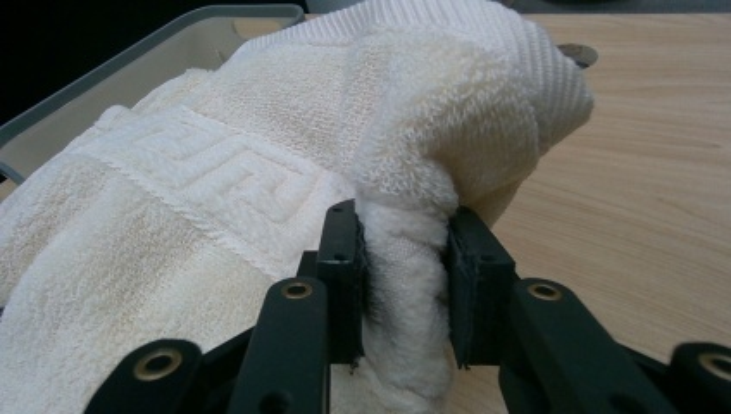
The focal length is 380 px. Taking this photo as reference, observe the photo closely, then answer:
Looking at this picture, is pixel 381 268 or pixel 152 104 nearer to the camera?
pixel 381 268

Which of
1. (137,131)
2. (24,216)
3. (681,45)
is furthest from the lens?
(681,45)

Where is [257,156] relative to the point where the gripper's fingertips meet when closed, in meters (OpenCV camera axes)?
(-0.044, -0.023, 0.010)

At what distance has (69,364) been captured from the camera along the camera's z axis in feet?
0.299

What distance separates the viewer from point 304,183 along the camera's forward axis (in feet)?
0.358

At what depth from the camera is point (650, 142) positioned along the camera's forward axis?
25.5 centimetres

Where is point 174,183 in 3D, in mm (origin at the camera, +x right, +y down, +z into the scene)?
(-58, -7, 114)

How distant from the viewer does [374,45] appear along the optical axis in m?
0.097

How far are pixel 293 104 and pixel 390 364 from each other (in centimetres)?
8.6

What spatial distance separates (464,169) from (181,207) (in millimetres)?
77

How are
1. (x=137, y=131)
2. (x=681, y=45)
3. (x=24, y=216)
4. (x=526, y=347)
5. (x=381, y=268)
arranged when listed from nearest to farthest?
(x=526, y=347) < (x=381, y=268) < (x=24, y=216) < (x=137, y=131) < (x=681, y=45)

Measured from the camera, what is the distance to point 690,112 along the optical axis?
0.263 meters

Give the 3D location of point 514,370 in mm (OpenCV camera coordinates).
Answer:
(28, 31, 70)

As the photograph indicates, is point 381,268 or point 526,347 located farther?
point 381,268

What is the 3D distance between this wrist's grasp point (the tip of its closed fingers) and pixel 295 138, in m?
0.043

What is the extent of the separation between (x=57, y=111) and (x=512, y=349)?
17.67 inches

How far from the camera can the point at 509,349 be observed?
7.2 centimetres

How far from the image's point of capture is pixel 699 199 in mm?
219

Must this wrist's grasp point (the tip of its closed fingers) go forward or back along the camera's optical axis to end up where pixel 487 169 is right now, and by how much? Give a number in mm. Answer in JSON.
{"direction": "back", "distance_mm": 22}

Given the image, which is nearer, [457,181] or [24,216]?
[457,181]

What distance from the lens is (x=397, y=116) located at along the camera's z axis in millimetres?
83

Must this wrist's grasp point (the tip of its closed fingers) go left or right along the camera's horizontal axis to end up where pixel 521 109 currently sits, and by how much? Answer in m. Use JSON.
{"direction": "right", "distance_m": 0.025}

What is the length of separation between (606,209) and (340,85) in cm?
19.8

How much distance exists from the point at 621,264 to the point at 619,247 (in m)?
0.012

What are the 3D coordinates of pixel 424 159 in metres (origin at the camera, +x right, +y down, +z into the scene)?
(0.013, -0.010, 0.082)

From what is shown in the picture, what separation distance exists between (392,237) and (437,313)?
0.063 feet

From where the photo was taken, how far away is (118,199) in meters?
0.114
